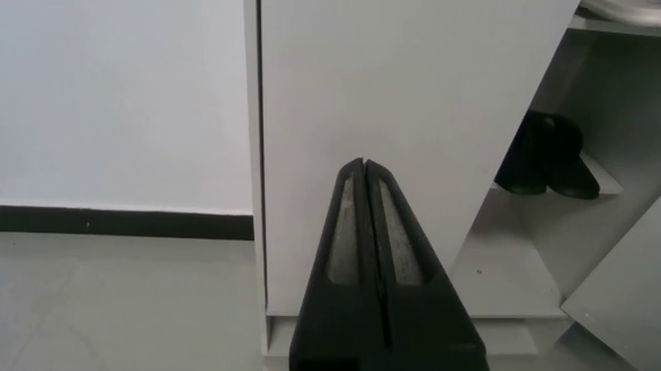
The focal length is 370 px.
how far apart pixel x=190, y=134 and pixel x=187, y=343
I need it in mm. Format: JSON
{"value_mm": 344}
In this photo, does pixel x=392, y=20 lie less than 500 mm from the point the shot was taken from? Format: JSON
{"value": true}
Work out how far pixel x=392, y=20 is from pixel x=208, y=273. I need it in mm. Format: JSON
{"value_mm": 593}
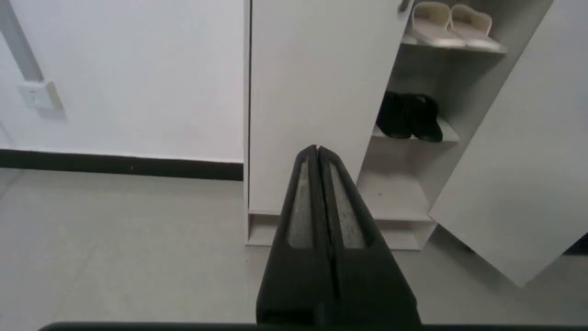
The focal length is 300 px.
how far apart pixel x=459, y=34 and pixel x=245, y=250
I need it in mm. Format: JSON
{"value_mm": 659}
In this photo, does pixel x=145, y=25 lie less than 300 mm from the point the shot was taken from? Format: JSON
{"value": false}
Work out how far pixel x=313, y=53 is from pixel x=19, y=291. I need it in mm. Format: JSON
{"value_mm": 792}
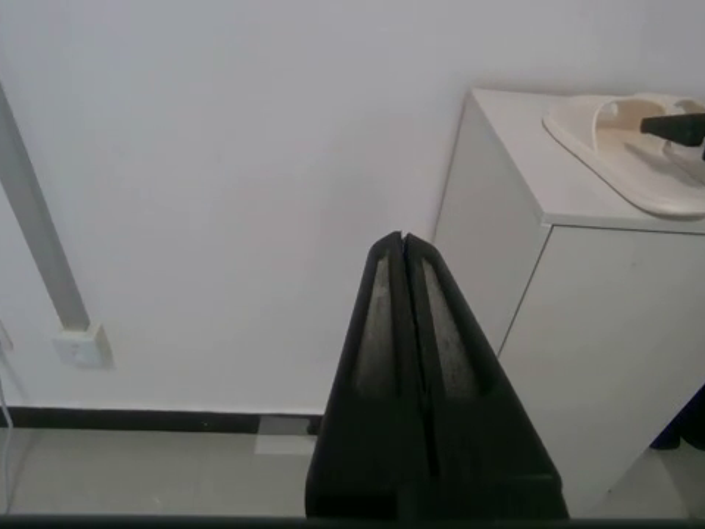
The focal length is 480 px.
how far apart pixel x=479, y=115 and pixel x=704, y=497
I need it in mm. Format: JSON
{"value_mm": 729}
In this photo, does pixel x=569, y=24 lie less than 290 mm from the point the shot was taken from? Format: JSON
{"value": false}
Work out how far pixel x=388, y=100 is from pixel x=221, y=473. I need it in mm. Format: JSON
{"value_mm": 741}
